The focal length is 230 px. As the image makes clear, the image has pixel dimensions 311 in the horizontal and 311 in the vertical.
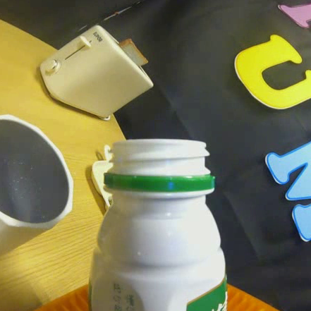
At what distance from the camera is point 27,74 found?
1.541ft

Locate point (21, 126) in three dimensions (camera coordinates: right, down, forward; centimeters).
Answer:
(-8.8, -2.5, 13.5)

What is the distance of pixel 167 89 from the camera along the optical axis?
0.786m

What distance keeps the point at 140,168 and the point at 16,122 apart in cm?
10.7

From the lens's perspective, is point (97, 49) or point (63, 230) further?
point (97, 49)

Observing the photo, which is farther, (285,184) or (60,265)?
(285,184)

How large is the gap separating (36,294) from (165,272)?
0.634 feet

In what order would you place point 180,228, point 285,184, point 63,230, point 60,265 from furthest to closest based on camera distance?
point 285,184 → point 63,230 → point 60,265 → point 180,228

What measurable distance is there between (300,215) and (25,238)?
30.73 inches

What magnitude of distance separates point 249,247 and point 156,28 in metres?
1.021

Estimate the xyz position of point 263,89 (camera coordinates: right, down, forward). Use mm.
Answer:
(366, -275, 715)

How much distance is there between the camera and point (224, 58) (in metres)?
0.758

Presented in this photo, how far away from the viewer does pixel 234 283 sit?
2.132 ft

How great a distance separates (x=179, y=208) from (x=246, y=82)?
2.600 ft

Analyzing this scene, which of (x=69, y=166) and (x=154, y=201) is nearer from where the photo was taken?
(x=154, y=201)

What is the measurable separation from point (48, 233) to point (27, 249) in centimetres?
4.5

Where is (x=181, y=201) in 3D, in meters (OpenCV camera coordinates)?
(0.008, 0.017, 0.073)

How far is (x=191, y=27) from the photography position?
31.61 inches

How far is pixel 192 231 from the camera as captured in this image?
0.071 metres

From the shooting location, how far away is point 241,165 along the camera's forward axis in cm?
70.2

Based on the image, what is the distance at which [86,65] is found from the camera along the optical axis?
0.451m

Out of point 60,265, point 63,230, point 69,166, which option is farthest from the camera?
point 69,166

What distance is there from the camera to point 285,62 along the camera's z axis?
70.8 cm
